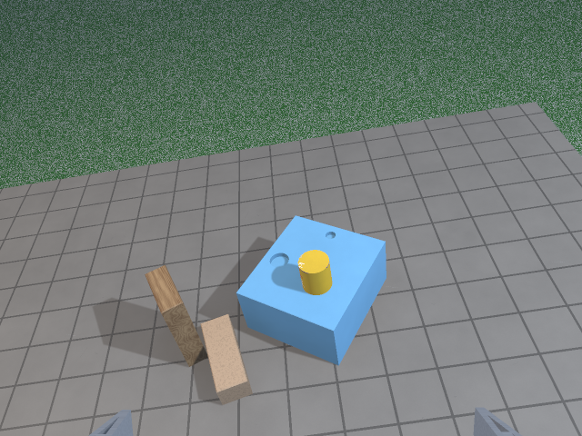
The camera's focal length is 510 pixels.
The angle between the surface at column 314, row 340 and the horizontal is 90 deg.
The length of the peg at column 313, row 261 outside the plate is 30 mm.
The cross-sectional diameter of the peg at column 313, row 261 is 27 mm.
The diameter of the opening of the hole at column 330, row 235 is 10 mm.
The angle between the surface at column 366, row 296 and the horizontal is 90 deg.
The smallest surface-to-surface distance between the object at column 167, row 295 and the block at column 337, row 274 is 46 mm.
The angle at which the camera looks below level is 42 deg.
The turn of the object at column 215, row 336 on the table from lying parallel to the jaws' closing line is 72 deg.
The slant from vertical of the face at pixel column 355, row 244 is 90 deg.
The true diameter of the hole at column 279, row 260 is 18 mm.
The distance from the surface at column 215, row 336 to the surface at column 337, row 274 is 125 mm.
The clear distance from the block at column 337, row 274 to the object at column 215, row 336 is 13 mm.
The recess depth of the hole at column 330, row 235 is 4 mm.
